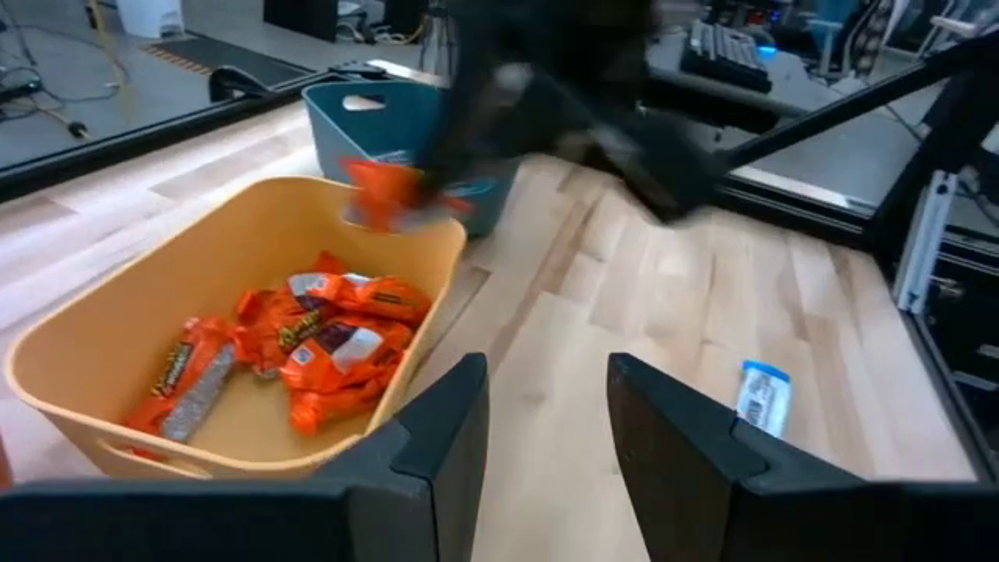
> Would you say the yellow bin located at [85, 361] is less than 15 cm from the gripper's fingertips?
No
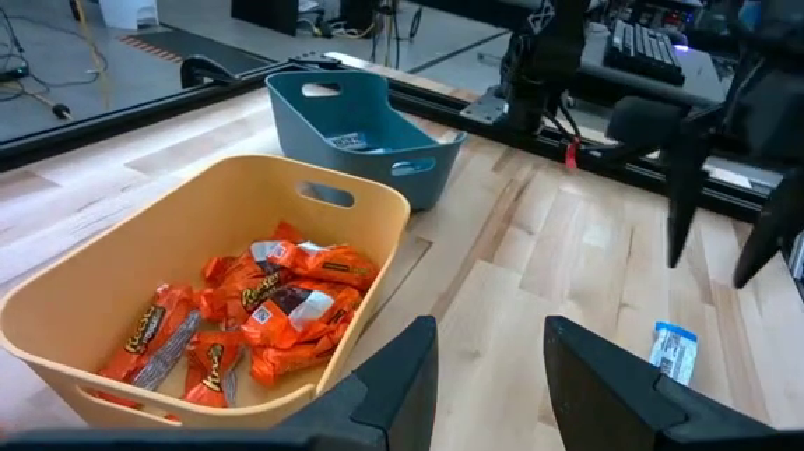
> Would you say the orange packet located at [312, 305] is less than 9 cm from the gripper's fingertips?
No
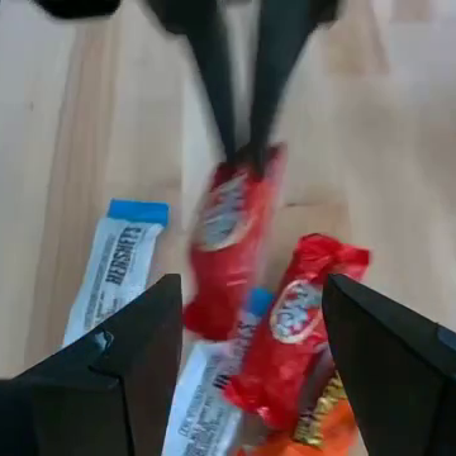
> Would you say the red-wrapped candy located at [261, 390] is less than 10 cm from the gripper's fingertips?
Yes
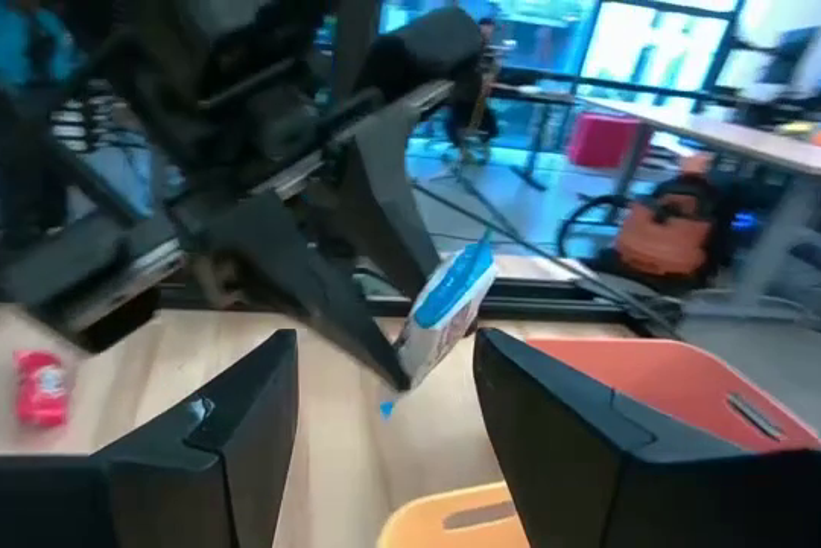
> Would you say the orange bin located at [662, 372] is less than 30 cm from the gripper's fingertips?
No
